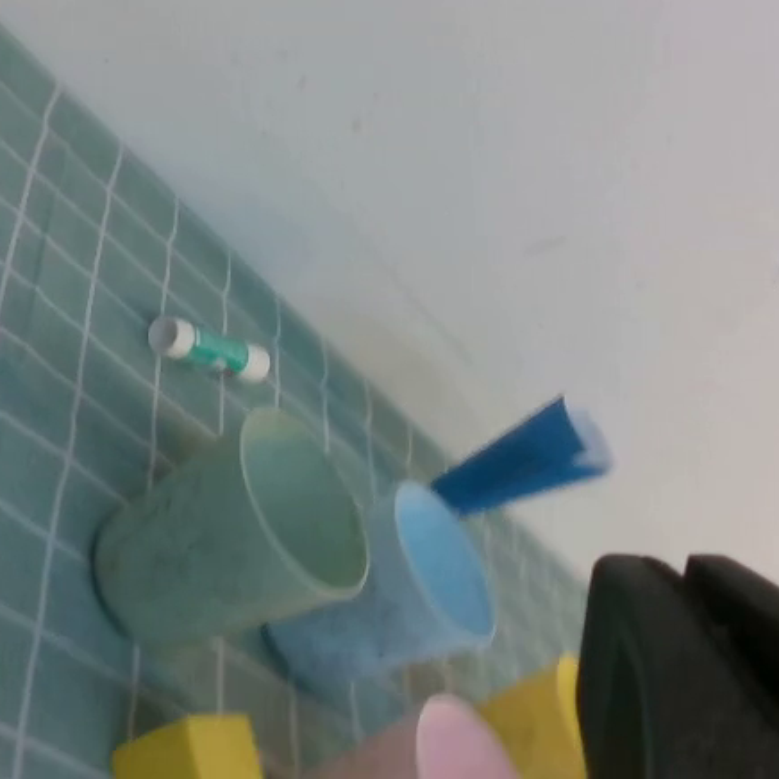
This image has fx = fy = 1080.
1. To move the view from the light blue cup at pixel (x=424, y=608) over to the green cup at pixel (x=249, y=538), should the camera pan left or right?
left
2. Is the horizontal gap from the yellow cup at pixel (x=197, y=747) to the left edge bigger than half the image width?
no
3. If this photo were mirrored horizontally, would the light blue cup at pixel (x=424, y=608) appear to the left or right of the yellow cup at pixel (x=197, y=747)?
left
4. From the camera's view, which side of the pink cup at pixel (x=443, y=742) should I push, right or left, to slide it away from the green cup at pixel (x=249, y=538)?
left
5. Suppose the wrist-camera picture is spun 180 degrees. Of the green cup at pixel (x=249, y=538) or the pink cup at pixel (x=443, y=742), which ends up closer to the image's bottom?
the green cup
